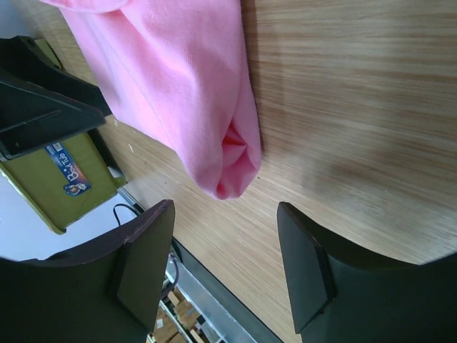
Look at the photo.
Question: Follow the gripper's pointing line: does it get within 0.03 m of the pink cloth at (167, 61)?
Answer: no

Question: how far do I still have to push forward to be even with the pink cloth at (167, 61)
Answer: Around 0.040 m forward.

